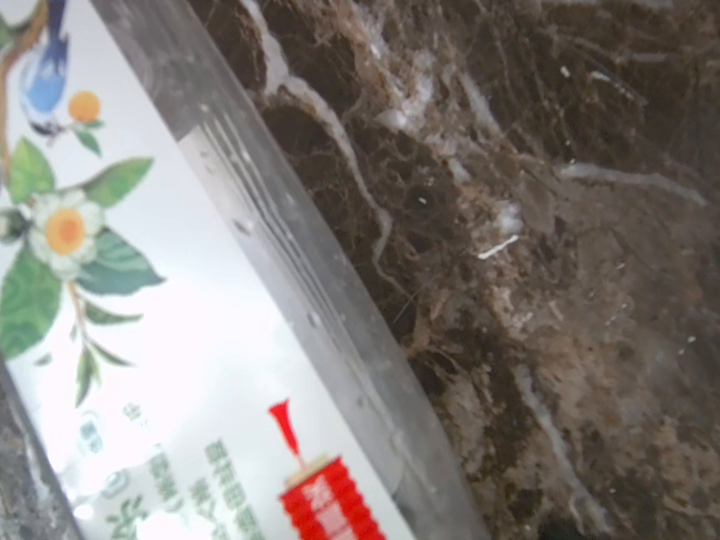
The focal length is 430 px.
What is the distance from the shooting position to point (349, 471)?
0.204ft

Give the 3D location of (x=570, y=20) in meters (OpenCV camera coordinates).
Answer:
(0.063, -0.069, 0.136)

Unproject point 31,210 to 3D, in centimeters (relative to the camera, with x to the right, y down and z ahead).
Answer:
(-5.5, -0.9, 6.9)

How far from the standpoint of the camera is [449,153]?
0.130 meters

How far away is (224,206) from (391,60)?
0.281 feet

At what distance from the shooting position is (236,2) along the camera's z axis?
138 mm

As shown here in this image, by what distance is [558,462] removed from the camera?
11.7 cm

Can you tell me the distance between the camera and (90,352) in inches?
2.56

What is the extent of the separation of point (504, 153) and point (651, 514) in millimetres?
102

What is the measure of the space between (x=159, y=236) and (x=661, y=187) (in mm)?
134

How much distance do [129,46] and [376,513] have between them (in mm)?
84

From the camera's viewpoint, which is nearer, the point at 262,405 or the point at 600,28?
the point at 262,405

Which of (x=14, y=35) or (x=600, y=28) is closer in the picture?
(x=14, y=35)

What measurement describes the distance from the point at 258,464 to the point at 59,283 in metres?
0.042

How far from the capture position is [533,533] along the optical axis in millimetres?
114

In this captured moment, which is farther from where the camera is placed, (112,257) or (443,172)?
(443,172)

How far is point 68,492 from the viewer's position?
0.060 m

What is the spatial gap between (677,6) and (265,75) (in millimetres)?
124

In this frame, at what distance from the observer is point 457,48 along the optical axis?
0.443 feet

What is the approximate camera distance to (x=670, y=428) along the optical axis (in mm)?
118

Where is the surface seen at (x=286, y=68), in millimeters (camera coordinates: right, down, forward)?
(-23, -58, 135)
